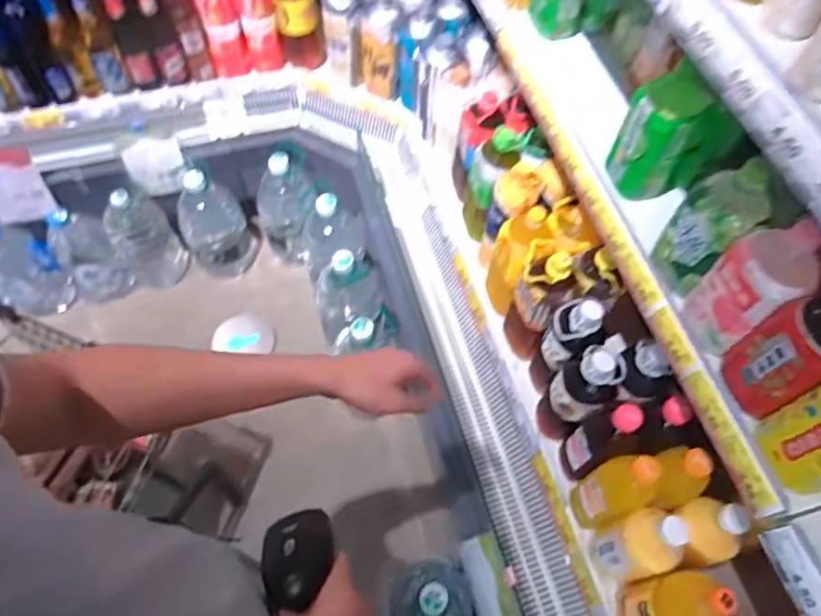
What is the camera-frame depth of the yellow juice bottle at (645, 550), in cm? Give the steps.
Edge pixels: (591, 557), (688, 533)
Actual size across the view ~ 16.2 cm
Size in the image = sqrt((688 - 591)**2 + (557 - 533)**2) = 100 px
Focal length ~ 590 px
Depth = focal length * actual size / size in the image = 590 * 16.2 / 100 = 95.6 cm
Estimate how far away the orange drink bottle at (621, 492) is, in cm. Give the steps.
Edge pixels: (571, 510), (661, 465)
Actual size across the view ~ 17.2 cm
Size in the image = sqrt((661 - 571)**2 + (510 - 465)**2) = 101 px
Depth = focal length * actual size / size in the image = 590 * 17.2 / 101 = 100.5 cm
